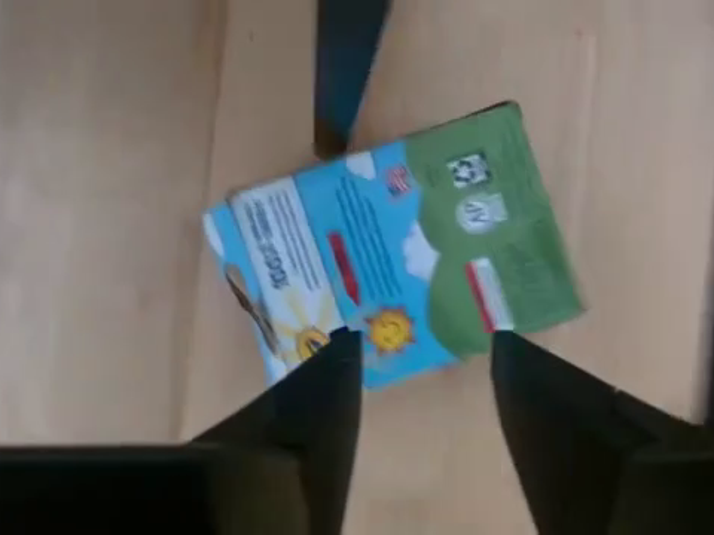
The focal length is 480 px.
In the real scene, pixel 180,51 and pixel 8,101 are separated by 2.4 inches, point to point.
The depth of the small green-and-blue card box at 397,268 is 5.9 inches.
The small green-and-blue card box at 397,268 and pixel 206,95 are 3.8 inches apart.
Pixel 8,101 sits 6.9 inches from the camera.
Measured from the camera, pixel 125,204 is 7.0 inches away.
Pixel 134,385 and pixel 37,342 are 1.4 inches apart.
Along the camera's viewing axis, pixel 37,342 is 6.8 inches out.
